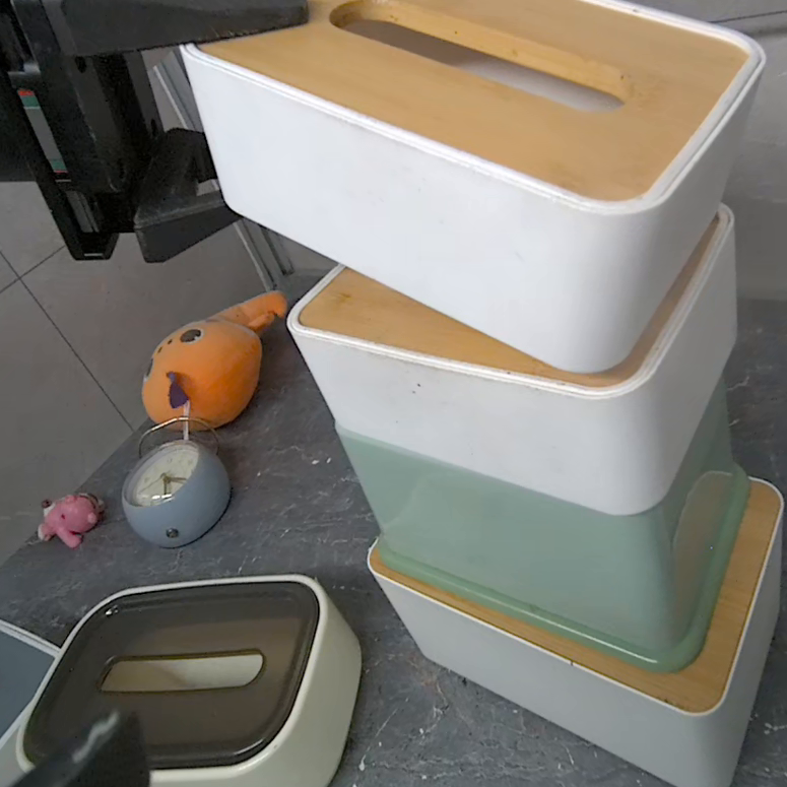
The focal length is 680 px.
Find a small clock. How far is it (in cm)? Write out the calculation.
Position in the image: (178, 484)
Edge pixels: (142, 453), (207, 530)
Apparent span = sqrt((207 - 142)^2 + (530 - 453)^2) = 101 px
Real span ≈ 9.4 cm
Depth = focal length * real span / apparent span = 680 * 9.4 / 101 = 63.3 cm
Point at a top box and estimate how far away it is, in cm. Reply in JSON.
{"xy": [482, 133], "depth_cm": 19.8}
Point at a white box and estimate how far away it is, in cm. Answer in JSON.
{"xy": [584, 442], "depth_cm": 24.6}
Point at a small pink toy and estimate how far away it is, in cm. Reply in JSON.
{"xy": [76, 514], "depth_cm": 63.5}
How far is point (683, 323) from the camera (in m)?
0.251
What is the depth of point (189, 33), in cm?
22.7
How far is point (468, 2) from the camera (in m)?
0.256
